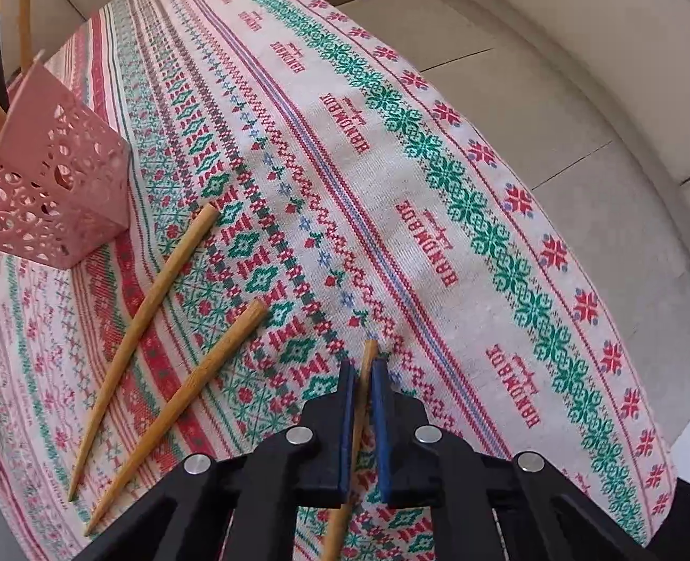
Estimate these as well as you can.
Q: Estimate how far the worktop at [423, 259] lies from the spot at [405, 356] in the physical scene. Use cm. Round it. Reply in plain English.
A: My estimate is 4 cm.
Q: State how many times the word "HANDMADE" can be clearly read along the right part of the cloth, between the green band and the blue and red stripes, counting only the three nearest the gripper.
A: three times
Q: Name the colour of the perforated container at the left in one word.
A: pink
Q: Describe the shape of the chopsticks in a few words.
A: long, thin and tapered
